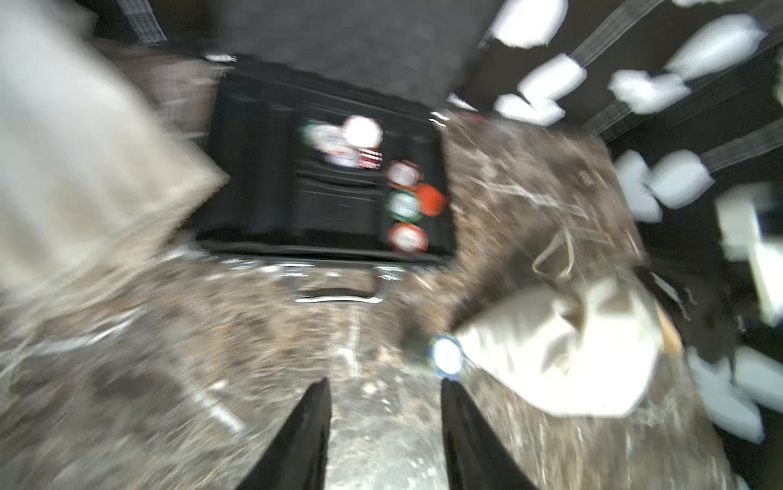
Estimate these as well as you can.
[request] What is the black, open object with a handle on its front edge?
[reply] It is an open carrying case with compartments inside.
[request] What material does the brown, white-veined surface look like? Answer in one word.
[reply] Marble
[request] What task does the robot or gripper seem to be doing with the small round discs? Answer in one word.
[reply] Sorting
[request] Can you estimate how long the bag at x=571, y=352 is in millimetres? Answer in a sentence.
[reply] It's about 196 mm long.
